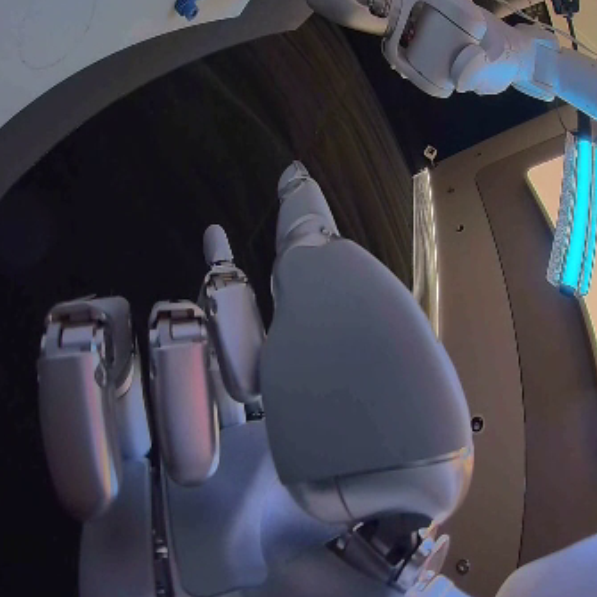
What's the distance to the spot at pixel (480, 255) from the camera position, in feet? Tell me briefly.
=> Roughly 5.2 ft from the viewpoint.
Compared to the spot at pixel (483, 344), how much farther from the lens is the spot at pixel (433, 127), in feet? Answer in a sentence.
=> That's about 3.6 ft.
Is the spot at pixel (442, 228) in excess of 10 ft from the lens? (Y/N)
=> N
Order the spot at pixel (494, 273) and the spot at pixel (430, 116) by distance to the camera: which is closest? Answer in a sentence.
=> The spot at pixel (494, 273) is nearer.
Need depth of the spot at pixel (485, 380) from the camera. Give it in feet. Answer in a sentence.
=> It's roughly 3.9 ft from the lens.
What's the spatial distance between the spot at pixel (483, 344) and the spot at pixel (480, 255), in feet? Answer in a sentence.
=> I get 2.1 ft.
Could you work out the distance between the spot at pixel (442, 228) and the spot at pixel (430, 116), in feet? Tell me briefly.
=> Estimated: 4.2 ft.
